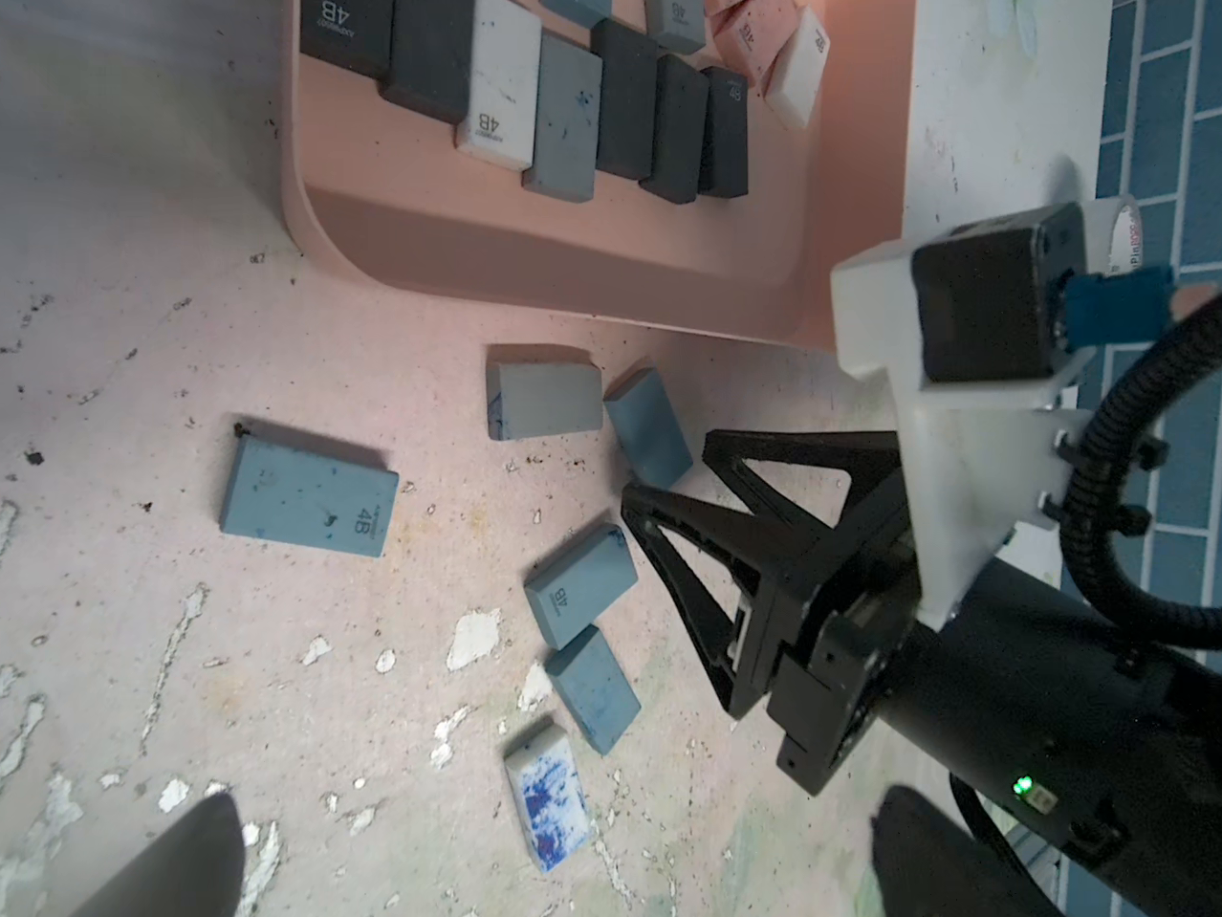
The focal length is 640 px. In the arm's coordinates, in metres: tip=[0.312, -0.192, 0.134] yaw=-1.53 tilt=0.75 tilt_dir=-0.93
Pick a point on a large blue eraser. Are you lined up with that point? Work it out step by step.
Large blue eraser: pixel (312, 500)
Going straight down, the gripper lands at: (308, 594)
Error right in the picture ≈ -0.002 m
Error up in the picture ≈ 0.028 m
Picture right, in the arm's axes = (cos(yaw), sin(yaw)) = (cos(-1.53), sin(-1.53)) = (0.041, -0.999)
Picture up, in the arm's axes = (-sin(yaw), cos(yaw)) = (0.999, 0.041)
Move = error right * picture right + error up * picture up = -0.002 * (0.041, -0.999) + 0.028 * (0.999, 0.041) = (0.028, 0.003) m
New position = tip + move = (0.312, -0.192) + (0.028, 0.003) = (0.340, -0.189) m
Distance to move = sqrt(0.028^2 + 0.003^2) = 0.028 m
Lined up (within 0.02 m)? 0.028 >= 0.02, so no
